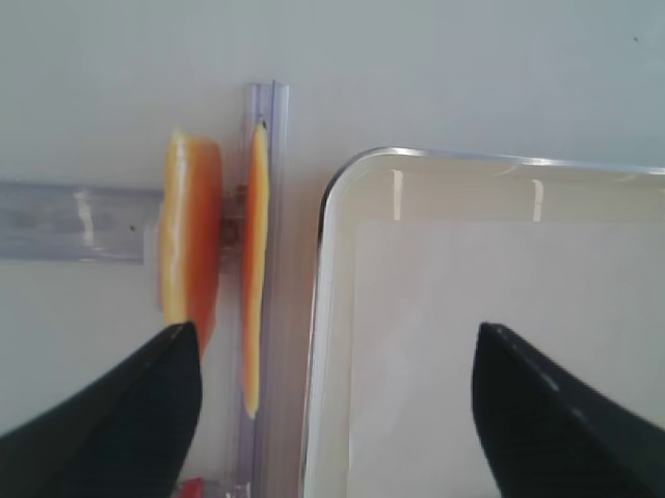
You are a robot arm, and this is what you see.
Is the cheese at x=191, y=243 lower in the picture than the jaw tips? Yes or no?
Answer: no
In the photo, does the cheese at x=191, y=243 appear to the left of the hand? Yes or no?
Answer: yes
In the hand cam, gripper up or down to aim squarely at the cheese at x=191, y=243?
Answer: up
